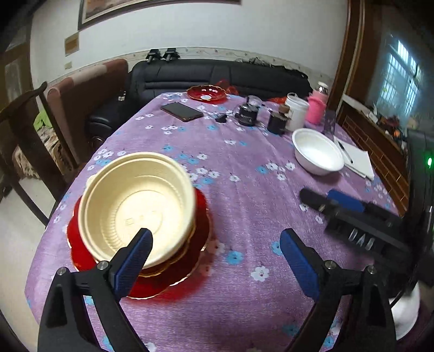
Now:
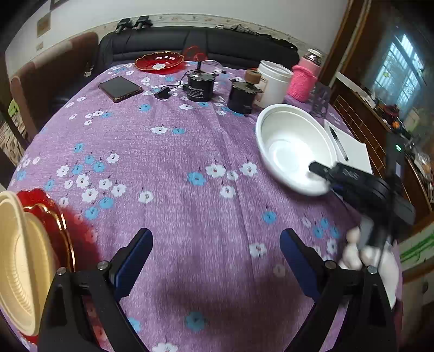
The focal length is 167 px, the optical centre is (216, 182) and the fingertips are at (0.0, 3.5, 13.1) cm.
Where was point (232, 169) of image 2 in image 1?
[281, 166]
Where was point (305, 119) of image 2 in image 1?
[320, 138]
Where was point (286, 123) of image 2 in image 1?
[307, 141]
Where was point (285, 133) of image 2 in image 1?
[308, 147]
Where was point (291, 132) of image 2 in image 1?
[311, 146]
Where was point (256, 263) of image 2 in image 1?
[305, 214]
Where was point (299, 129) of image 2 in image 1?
[317, 143]
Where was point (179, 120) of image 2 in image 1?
[241, 137]
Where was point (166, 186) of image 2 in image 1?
[245, 173]
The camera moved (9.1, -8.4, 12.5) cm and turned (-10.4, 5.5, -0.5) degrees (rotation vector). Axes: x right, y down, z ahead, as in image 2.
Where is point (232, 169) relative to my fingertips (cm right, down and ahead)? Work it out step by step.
Match in image 1: (281, 166)
Lens distortion: too large to triangulate
Depth ≈ 23.7 cm
Right of the camera = (x - centre x) × depth / focal length = (232 - 216) × 23.7 / 167 = 2.3 cm
Down from the camera = (y - centre y) × depth / focal length = (169 - 182) × 23.7 / 167 = -1.8 cm
Offset = (right, down, depth) - fingertips = (2.3, -1.8, 23.7) - (0.0, 3.5, 13.1) = (2.3, -5.3, 10.6) cm
If I closed now, would that point be between the fingertips? no
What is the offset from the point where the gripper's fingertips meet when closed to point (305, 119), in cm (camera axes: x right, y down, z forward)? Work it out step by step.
Match in image 1: (320, 138)
Lens distortion: too large to triangulate
Depth ≈ 25.4 cm
Right of the camera ≈ 16.0 cm
Down from the camera ≈ -11.3 cm
Offset = (right, down, depth) - fingertips = (16.0, -11.3, 25.4) - (0.0, 3.5, 13.1) = (16.0, -14.8, 12.3) cm
If I closed now, would that point be between the fingertips? no
